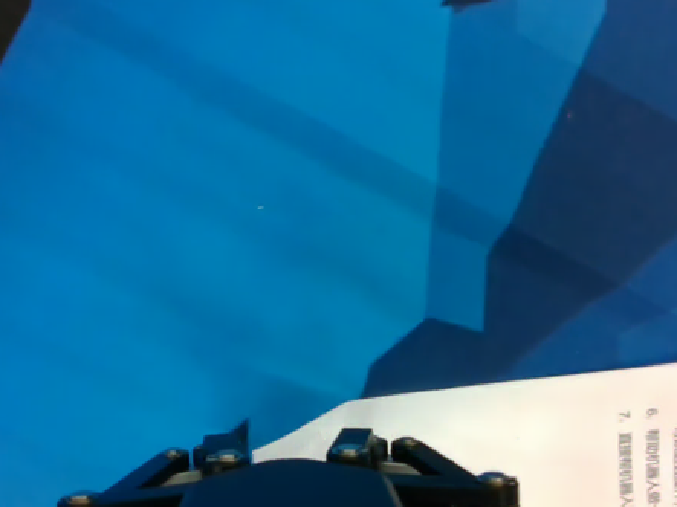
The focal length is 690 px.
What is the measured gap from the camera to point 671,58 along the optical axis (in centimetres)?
28.3

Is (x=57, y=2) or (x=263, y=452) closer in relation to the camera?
(x=57, y=2)

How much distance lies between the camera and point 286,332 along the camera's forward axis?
10.89 inches

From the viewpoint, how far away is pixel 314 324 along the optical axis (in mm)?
278

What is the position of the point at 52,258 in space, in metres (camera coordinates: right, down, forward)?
(-0.111, 0.002, 0.263)

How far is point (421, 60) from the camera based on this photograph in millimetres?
272

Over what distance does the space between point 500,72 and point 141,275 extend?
162 mm

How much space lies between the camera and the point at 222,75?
264 millimetres

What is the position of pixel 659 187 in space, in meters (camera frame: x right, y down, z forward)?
(0.129, -0.027, 0.288)

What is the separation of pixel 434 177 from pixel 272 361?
9.8 cm

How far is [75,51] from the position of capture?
0.26 meters

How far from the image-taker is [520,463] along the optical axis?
29.2cm

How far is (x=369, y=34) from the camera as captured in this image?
10.58 inches

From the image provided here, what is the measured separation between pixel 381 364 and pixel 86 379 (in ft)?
0.39

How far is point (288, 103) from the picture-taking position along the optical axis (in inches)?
10.54

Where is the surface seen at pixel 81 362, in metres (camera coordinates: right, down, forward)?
(-0.102, 0.043, 0.269)

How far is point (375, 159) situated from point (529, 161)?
0.202 feet

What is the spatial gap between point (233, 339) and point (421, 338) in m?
0.08

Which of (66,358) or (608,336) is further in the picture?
(608,336)

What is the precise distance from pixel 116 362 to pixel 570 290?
0.609 feet
